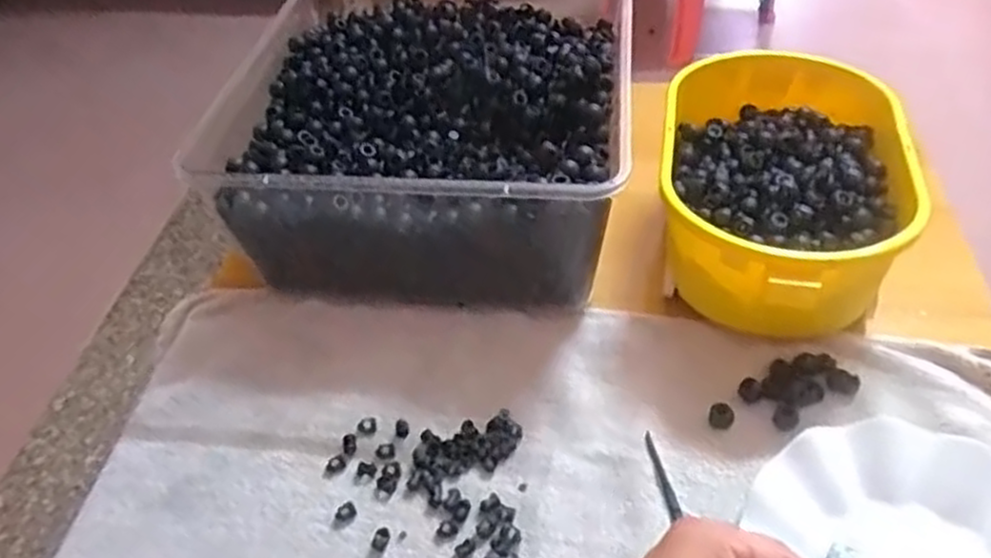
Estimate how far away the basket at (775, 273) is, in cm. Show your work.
Opposite edges: (795, 52), (795, 337)
Actual span ≈ 21.2 cm
Apparent span = 337 - 52 = 285 px
Focal length ≈ 760 px
Distance = focal length * actual span / apparent span = 760 * 21.2 / 285 = 56.5 cm
